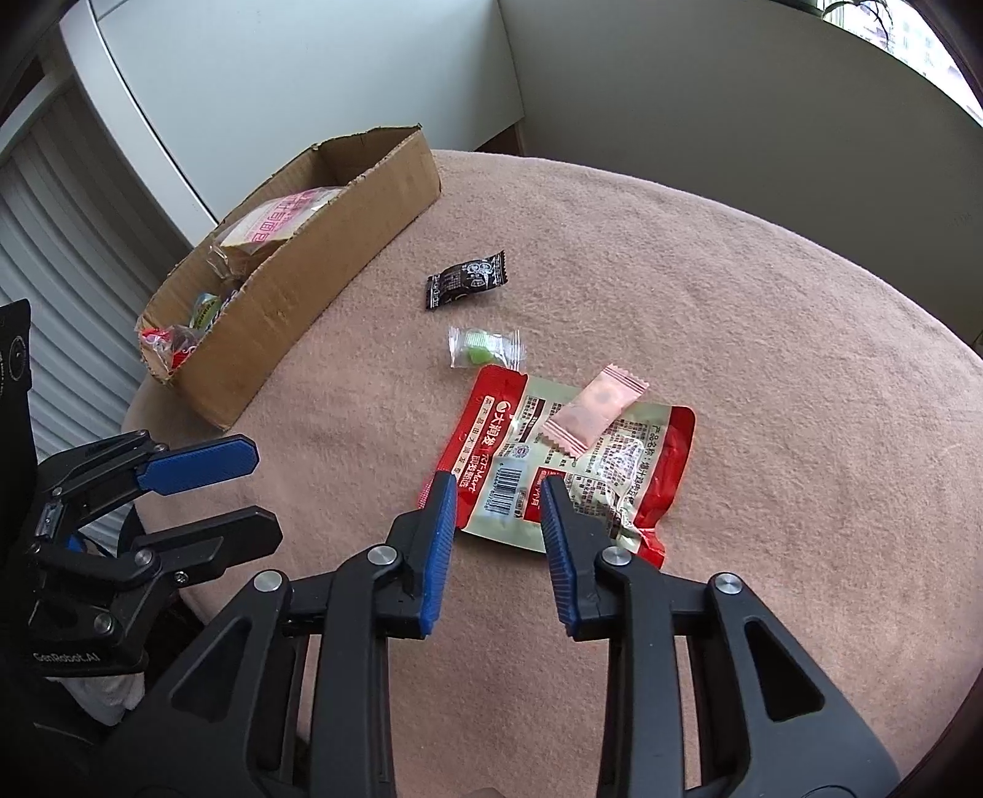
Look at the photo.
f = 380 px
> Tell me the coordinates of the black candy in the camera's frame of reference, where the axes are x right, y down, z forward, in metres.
(-0.014, -0.061, 0.207)
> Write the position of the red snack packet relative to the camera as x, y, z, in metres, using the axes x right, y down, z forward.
(0.030, 0.028, 0.140)
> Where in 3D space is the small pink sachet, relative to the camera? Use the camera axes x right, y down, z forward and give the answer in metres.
(0.042, 0.008, 0.150)
